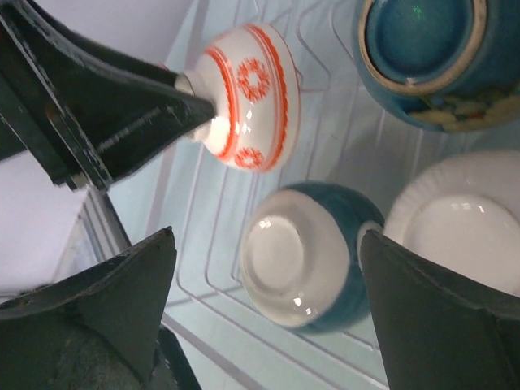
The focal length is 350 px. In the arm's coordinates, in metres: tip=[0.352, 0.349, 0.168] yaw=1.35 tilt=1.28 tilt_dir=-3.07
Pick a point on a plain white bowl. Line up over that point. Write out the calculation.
Plain white bowl: at (492, 236)
Where the gripper would land: (413, 257)
Offset right in the picture ≈ 0.070 m
Offset up in the picture ≈ -0.001 m
Picture right, in the arm's axes = (cos(yaw), sin(yaw)) = (cos(1.35), sin(1.35)) = (0.219, 0.976)
Picture up, in the arm's axes = (-sin(yaw), cos(yaw)) = (-0.976, 0.219)
Move = offset right · picture right + offset up · picture up = 0.070 · (0.219, 0.976) + (-0.001) · (-0.976, 0.219) = (0.016, 0.068) m
Target = tip + move = (0.352, 0.349) + (0.016, 0.068) = (0.368, 0.417) m
Length of the move = √(0.016² + 0.068²) = 0.070 m
Lined up before moving (within 0.02 m)? 0.070 ≥ 0.02, so no
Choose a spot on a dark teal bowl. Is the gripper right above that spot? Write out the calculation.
Dark teal bowl: at (452, 57)
Where the gripper would land: (413, 257)
Offset right in the picture ≈ 0.070 m
Offset up in the picture ≈ 0.077 m
Picture right, in the arm's axes = (cos(yaw), sin(yaw)) = (cos(1.35), sin(1.35)) = (0.219, 0.976)
Picture up, in the arm's axes = (-sin(yaw), cos(yaw)) = (-0.976, 0.219)
Move = offset right · picture right + offset up · picture up = 0.070 · (0.219, 0.976) + 0.077 · (-0.976, 0.219) = (-0.060, 0.085) m
Target = tip + move = (0.352, 0.349) + (-0.060, 0.085) = (0.292, 0.434) m
Length of the move = √((-0.060)² + 0.085²) = 0.104 m
Lined up (within 0.02 m)? 0.104 ≥ 0.02, so no
